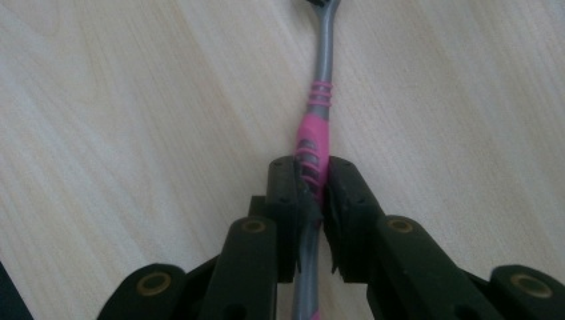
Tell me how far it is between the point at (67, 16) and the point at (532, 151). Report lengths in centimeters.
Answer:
About 19.6 centimeters.
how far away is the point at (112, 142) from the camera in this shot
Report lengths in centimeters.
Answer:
Its depth is about 11.8 centimeters.
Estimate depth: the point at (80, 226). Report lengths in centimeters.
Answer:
11.9 centimeters or so.
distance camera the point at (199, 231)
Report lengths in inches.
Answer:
Depth: 4.7 inches.
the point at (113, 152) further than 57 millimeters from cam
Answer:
Yes
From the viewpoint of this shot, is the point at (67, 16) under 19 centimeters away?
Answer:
Yes
